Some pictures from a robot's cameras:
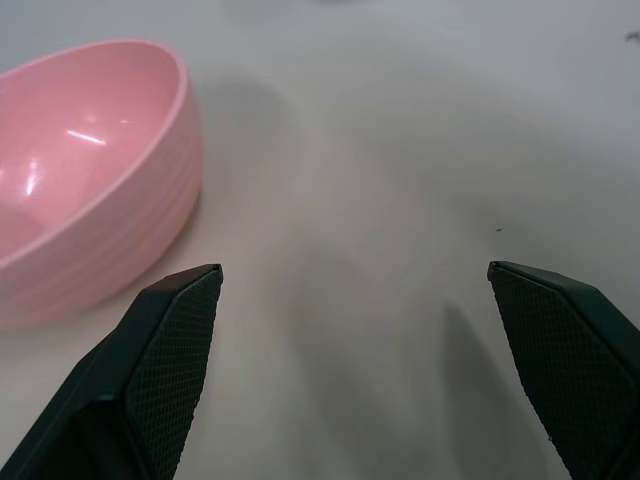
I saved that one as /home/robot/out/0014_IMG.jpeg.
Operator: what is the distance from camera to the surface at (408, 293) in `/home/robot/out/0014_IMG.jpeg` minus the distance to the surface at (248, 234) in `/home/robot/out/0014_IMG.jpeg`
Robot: -3.4 cm
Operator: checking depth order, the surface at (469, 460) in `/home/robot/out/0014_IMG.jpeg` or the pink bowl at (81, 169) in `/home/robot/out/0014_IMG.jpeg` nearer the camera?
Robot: the surface at (469, 460) in `/home/robot/out/0014_IMG.jpeg`
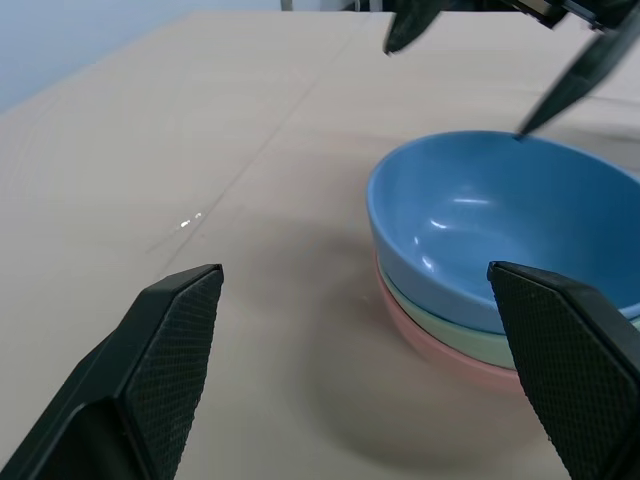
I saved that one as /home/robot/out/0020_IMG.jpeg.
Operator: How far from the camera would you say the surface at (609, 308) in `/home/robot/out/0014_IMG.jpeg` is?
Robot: 7.0 cm
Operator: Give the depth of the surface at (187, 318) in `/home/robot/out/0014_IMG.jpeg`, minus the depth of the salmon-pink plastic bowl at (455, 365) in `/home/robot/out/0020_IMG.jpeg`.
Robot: -11.1 cm
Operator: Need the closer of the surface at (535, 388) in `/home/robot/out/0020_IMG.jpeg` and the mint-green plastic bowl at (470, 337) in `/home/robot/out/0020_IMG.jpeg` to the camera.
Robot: the surface at (535, 388) in `/home/robot/out/0020_IMG.jpeg`
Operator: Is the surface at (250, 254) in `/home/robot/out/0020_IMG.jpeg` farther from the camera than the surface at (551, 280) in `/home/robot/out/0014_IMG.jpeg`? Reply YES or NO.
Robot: YES
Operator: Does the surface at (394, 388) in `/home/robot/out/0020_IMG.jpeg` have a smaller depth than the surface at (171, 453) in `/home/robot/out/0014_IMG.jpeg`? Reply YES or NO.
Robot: NO
